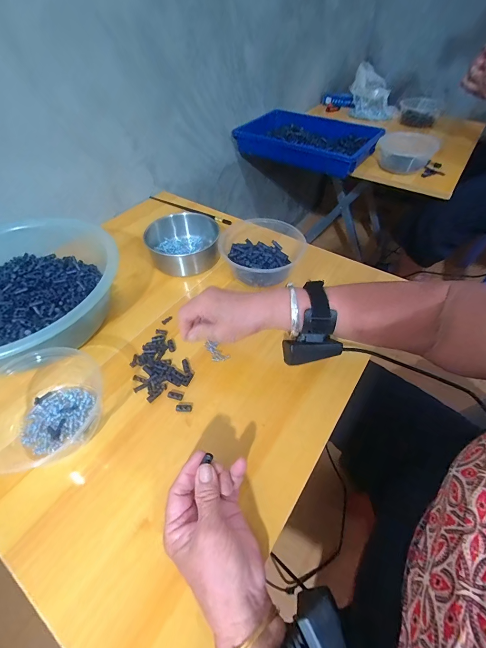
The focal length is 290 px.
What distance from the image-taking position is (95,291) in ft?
1.32

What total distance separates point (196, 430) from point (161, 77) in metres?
0.64

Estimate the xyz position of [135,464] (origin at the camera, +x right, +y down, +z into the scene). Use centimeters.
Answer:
(-11.7, 15.2, 31.6)

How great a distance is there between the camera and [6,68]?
0.41 m

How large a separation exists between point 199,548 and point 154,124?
27.67 inches

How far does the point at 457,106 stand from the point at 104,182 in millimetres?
909

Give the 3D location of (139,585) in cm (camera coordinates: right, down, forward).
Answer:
(-9.0, 22.6, 25.3)

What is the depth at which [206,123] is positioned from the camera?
0.69 metres

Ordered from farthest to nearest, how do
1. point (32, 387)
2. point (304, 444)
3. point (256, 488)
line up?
point (32, 387), point (304, 444), point (256, 488)

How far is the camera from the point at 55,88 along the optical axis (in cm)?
45.3

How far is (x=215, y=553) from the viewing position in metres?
0.22

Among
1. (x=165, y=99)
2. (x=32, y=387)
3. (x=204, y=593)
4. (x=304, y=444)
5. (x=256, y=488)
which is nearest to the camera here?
(x=204, y=593)

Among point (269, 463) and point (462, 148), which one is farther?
point (462, 148)

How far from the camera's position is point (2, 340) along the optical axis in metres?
0.38

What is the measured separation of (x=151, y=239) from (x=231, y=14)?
1.713 feet

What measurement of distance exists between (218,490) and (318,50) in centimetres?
108.2

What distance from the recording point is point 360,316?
0.32 metres

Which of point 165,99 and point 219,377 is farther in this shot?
point 165,99

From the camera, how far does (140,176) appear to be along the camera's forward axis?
24.66 inches

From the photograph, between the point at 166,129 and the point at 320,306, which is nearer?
the point at 320,306

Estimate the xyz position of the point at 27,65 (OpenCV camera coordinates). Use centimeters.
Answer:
(-31.0, -37.1, 41.9)

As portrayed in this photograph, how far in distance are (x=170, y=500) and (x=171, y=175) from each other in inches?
26.47

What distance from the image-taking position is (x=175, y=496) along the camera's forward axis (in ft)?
0.84
